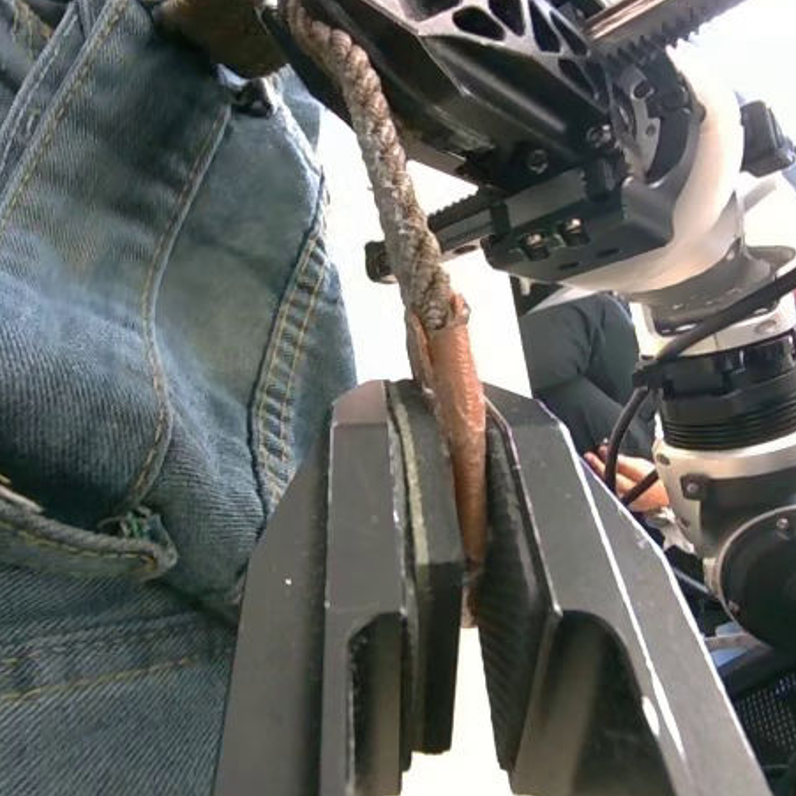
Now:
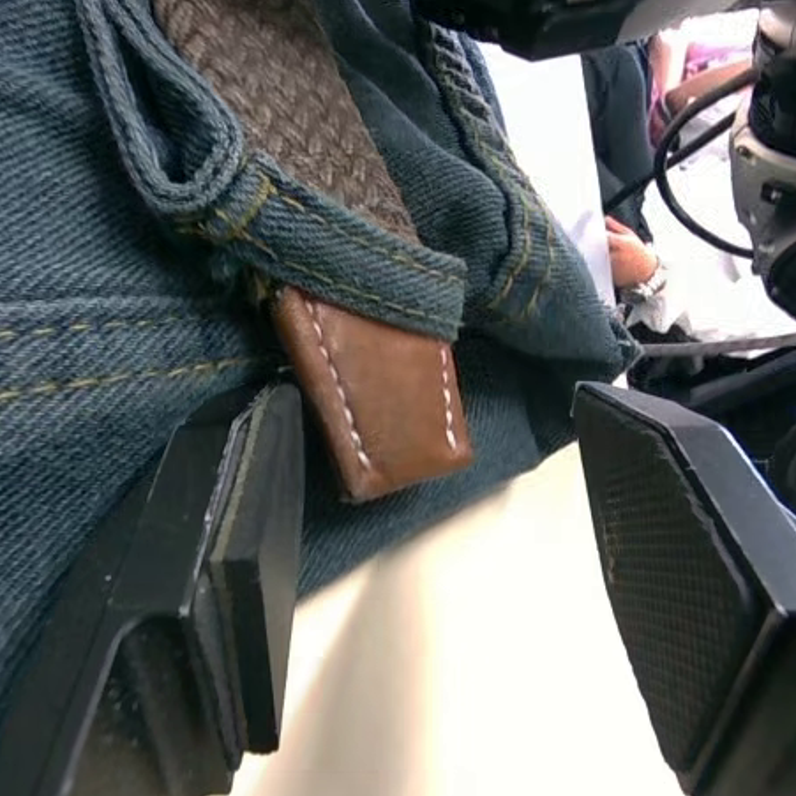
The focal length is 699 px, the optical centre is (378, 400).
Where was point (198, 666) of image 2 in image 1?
on the gripper
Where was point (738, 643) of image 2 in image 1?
on the gripper
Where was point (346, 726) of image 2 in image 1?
out of view
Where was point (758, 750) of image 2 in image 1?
on the gripper
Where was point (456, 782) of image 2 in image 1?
out of view
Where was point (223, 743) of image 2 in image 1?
on the gripper
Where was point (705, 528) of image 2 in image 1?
on the gripper
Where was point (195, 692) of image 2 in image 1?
on the gripper
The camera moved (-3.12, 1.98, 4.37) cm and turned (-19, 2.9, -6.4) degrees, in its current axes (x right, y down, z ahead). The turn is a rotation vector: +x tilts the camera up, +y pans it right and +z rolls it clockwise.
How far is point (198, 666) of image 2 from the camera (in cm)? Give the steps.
Same point in image 1: it moves with the camera, so can't triangulate
Estimated depth ≈ 5.8 cm
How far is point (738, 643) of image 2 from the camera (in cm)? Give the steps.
Same point in image 1: it moves with the camera, so can't triangulate
Estimated depth ≈ 5.8 cm
